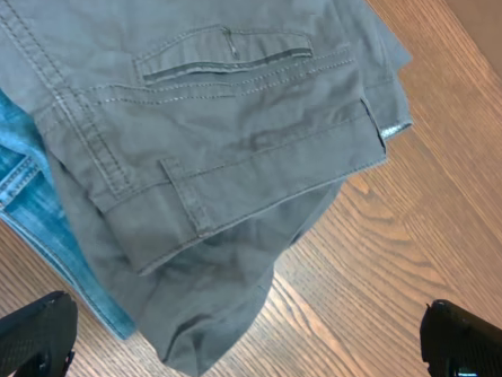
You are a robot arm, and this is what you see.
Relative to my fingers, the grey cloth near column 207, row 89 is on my left.
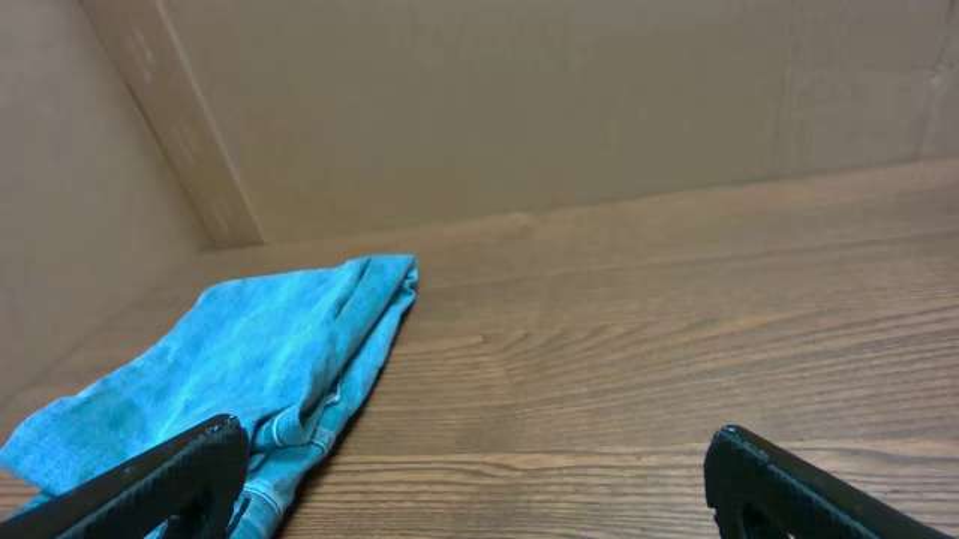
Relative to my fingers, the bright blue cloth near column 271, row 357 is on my left.
